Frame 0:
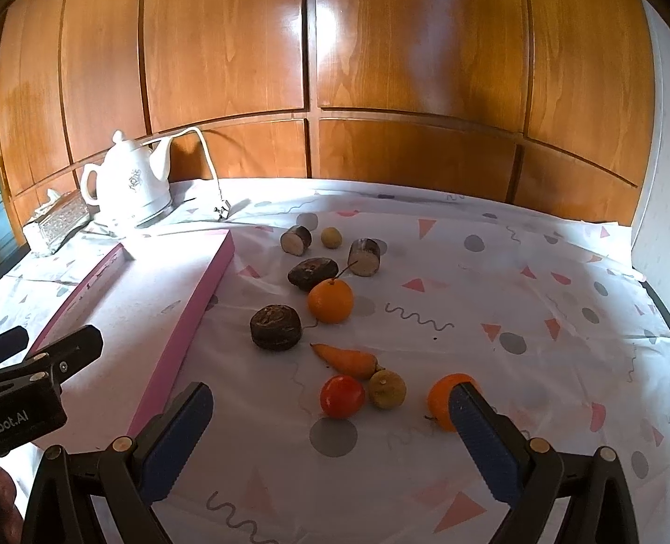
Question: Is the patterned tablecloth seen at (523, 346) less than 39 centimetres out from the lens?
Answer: Yes.

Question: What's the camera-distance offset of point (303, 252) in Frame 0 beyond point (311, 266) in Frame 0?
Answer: 5.9 centimetres.

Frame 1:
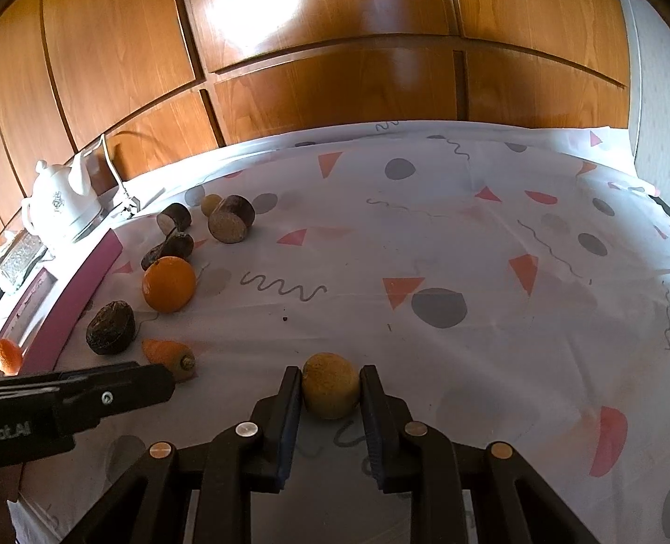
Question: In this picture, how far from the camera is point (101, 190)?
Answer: 47.6 centimetres.

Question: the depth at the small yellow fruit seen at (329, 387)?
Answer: 10.1 centimetres.

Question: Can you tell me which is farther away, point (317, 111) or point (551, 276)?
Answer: Point (317, 111).

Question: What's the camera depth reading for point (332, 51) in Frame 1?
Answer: 32.3 centimetres.

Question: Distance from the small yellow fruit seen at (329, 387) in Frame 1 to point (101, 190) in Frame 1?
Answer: 68.9 centimetres.

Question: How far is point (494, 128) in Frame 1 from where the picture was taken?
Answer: 34.2 centimetres.

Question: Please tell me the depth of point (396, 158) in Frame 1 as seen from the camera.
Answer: 27.1 centimetres.

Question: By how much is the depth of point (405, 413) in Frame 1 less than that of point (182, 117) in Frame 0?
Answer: 39.3 centimetres.

